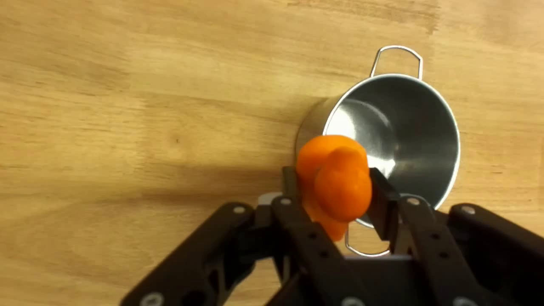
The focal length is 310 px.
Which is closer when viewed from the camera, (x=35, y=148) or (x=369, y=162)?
(x=35, y=148)

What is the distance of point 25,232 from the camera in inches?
8.17

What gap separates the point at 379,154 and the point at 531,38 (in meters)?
0.190

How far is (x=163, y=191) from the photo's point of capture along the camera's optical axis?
226 mm

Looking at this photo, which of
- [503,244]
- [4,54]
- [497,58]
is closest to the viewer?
[503,244]

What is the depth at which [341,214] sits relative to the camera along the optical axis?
0.452 feet

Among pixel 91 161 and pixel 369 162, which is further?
pixel 369 162

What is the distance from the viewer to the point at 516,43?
0.289 meters

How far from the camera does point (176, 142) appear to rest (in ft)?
0.744

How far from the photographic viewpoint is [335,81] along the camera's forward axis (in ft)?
0.827

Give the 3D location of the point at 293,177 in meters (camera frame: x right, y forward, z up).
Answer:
(0.010, 0.151, -0.011)

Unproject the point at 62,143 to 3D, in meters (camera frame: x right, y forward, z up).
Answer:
(-0.142, 0.211, 0.008)

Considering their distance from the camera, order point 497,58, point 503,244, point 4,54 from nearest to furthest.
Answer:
point 503,244 → point 4,54 → point 497,58

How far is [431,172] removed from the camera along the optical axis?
0.717 feet

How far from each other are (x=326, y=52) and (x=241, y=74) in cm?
7.1

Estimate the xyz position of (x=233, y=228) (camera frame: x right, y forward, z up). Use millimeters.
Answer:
(-14, 108, -25)

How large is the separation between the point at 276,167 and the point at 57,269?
168mm

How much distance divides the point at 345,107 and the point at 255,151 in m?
0.081

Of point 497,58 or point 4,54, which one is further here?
point 497,58

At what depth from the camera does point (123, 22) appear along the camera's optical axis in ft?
0.709

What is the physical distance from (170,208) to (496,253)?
0.194 metres

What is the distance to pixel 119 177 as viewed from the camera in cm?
21.9

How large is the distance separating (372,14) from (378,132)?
9.7 centimetres
